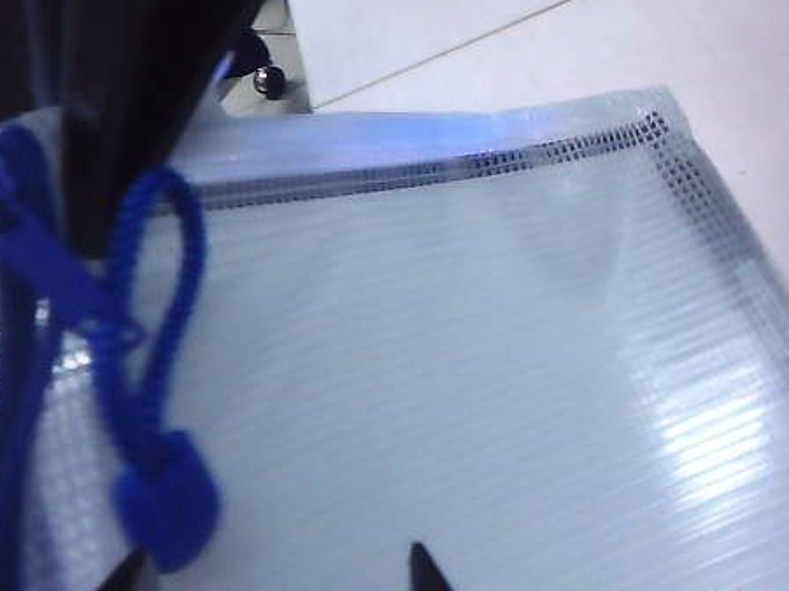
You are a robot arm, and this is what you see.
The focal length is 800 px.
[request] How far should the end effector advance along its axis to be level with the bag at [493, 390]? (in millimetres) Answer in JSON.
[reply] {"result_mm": 173}
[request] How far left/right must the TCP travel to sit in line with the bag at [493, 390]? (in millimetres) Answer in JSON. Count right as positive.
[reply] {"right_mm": 56}
